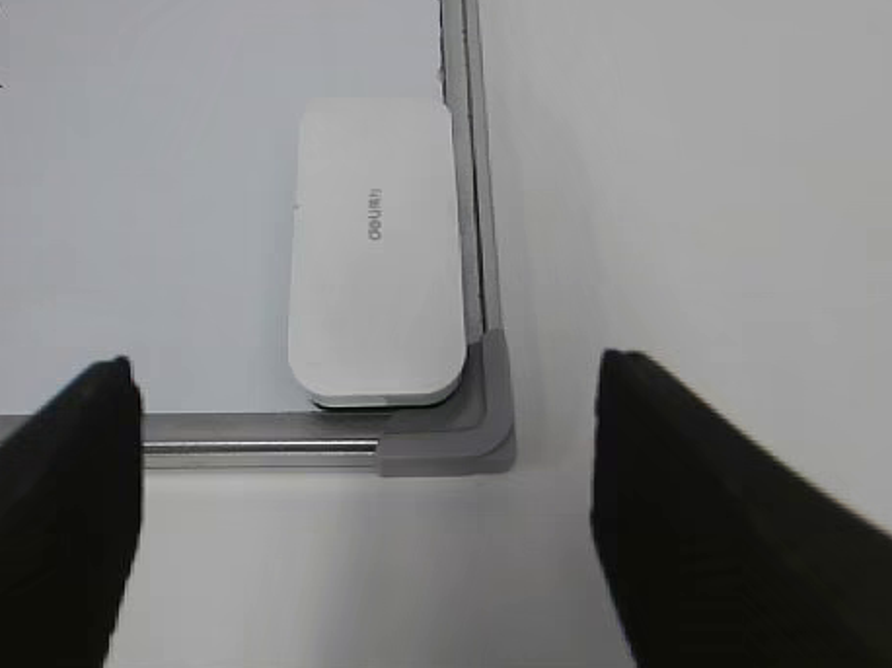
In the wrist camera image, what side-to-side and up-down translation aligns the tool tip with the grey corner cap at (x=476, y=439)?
right 4.1 cm; down 12.9 cm
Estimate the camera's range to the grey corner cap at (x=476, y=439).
32.3 cm
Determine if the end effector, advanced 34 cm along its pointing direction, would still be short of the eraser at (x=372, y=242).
no
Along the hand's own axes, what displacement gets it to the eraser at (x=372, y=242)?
right 0.7 cm; down 7.8 cm; forward 21.1 cm
